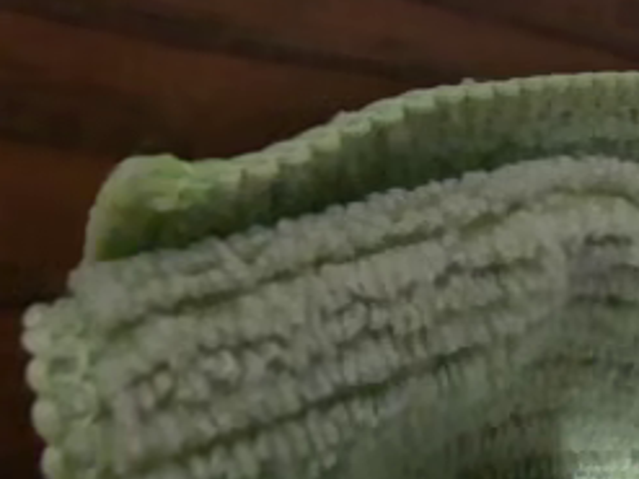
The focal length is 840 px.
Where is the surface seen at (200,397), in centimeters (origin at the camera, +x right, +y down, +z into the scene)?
(-1.0, 1.5, 8.2)

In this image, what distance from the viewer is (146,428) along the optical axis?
82mm

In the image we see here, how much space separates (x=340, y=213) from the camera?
88 mm

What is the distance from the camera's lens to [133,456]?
0.08 metres

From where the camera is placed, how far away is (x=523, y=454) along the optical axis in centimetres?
9.7

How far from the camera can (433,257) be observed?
88mm

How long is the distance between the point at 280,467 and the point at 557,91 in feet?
0.17

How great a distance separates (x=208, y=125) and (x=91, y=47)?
0.039ft

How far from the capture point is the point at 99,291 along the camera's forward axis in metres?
0.08

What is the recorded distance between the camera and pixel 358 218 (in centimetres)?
8.7

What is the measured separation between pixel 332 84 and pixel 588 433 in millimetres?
52

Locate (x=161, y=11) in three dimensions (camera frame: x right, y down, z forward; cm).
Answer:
(-1.3, -2.0, 7.9)

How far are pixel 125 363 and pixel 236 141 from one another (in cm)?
2.3

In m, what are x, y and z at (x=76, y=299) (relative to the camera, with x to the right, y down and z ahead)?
(-0.021, 0.005, 0.081)

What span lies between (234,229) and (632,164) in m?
0.05

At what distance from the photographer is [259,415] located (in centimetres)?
8.4

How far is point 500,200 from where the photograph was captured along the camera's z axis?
0.296 feet
